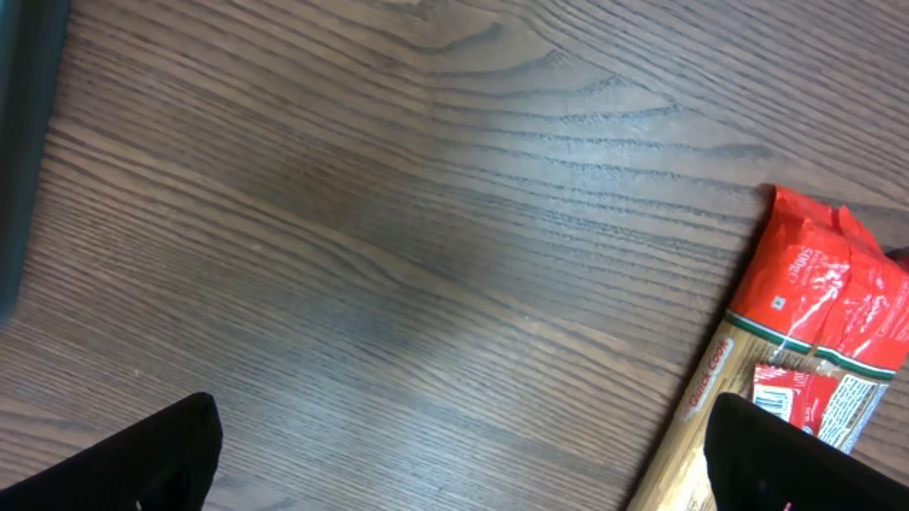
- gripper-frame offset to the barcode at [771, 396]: 148 mm right; 80 mm down; 93 mm forward
